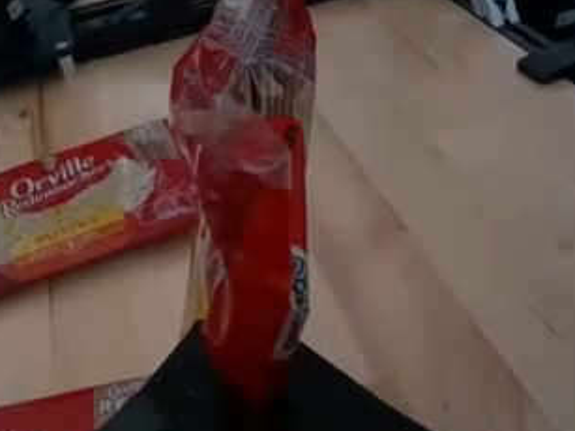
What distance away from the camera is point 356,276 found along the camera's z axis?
0.972 feet

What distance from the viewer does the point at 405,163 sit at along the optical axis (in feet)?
1.182

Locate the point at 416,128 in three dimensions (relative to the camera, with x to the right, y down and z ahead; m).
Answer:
(0.076, -0.052, 0.386)

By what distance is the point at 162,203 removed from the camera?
0.323 m

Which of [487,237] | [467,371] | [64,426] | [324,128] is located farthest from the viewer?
[324,128]

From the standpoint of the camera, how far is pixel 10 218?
0.322 meters

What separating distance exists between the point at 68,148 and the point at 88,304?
0.147 m

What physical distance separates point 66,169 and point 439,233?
213 millimetres

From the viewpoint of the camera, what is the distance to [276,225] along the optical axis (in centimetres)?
7.9

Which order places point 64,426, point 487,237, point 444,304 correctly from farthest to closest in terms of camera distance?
point 487,237 > point 444,304 > point 64,426

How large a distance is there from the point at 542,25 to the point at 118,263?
0.493 meters

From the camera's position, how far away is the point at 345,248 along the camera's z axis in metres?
0.311

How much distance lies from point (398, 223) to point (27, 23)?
1.176 ft

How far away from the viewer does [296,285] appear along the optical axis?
0.079 m

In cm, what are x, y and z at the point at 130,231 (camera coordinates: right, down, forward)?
(-8.2, 0.8, 30.9)

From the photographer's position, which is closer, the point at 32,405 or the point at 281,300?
the point at 281,300

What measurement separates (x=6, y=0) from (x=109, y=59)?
90 mm

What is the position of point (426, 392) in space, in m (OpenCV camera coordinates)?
(0.054, 0.070, 0.248)

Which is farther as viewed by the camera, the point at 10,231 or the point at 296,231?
the point at 10,231

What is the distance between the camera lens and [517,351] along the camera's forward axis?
26.1cm

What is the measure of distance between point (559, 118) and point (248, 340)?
35.1cm

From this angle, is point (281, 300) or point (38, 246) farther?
point (38, 246)

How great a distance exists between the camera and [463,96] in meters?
0.409
